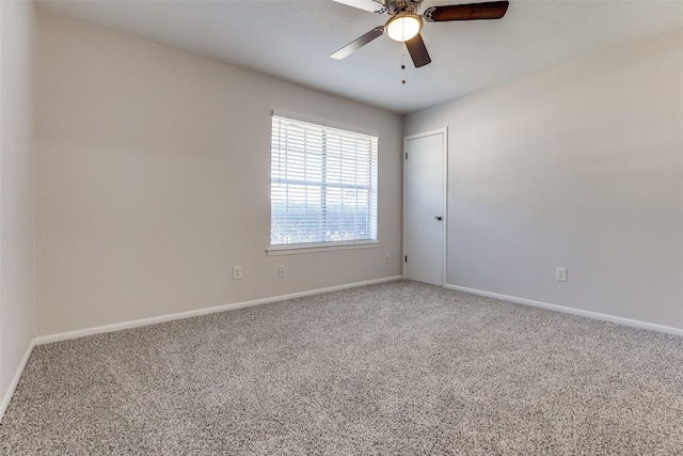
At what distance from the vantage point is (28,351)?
207cm

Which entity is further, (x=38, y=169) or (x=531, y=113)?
(x=531, y=113)

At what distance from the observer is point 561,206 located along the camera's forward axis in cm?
310

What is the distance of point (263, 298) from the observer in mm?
3359

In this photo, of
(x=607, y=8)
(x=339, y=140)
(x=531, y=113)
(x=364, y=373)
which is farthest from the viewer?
(x=339, y=140)

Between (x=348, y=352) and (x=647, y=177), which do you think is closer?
(x=348, y=352)

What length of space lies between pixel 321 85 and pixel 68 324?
3.13m

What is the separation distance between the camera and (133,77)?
262 cm

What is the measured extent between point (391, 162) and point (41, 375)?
13.0 ft

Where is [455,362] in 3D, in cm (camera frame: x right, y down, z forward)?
(70, 83, 200)

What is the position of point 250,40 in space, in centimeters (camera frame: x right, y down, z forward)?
(-74, -153, 265)

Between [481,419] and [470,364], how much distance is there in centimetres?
56

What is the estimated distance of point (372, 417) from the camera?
57.1 inches

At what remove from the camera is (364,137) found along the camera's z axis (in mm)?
4199

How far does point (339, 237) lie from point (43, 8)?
316 cm

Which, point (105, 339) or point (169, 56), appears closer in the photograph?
point (105, 339)

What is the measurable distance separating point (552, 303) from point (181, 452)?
331 cm

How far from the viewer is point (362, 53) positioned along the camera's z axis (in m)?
2.85

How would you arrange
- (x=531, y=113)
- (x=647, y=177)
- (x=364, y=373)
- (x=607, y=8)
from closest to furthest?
1. (x=364, y=373)
2. (x=607, y=8)
3. (x=647, y=177)
4. (x=531, y=113)

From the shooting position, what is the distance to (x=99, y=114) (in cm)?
248

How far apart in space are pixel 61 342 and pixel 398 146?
4098 mm

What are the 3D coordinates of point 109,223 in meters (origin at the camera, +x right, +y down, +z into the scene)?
(-1.80, -0.03, 2.52)

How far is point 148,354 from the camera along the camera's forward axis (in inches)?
83.0
